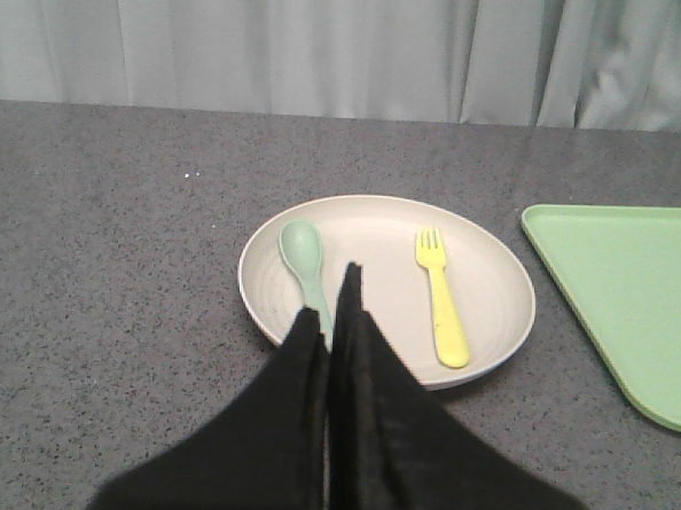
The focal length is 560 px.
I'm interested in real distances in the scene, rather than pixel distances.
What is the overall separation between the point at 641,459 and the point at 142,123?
24.18 inches

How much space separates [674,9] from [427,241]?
49.7 cm

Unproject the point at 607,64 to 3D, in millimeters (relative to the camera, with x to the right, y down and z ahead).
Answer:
(353, -252, 737)

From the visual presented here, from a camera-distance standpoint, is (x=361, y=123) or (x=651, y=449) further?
(x=361, y=123)

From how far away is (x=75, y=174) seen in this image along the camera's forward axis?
57.6 cm

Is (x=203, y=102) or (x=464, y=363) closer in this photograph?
(x=464, y=363)

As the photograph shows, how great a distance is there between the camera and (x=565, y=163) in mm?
680

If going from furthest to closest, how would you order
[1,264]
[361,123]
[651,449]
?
[361,123] > [1,264] > [651,449]

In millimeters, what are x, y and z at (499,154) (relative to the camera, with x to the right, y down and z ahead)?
(197, -125, 692)

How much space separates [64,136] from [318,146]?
29.1 cm

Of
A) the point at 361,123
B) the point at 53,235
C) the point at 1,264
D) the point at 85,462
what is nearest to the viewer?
the point at 85,462

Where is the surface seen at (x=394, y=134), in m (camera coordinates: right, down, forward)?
(0.070, -0.156, 0.719)

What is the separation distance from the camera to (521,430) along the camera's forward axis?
1.191 ft

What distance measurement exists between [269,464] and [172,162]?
1.926 feet

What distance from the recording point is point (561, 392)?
389mm

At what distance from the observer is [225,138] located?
0.67 meters

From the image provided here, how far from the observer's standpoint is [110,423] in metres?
0.34

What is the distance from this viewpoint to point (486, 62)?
0.71m

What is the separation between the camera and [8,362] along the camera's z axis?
37.6cm

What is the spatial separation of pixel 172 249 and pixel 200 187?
0.11 m

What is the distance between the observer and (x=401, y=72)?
0.72 m

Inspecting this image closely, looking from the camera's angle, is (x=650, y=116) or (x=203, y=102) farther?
(x=650, y=116)

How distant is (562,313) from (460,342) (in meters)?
0.11
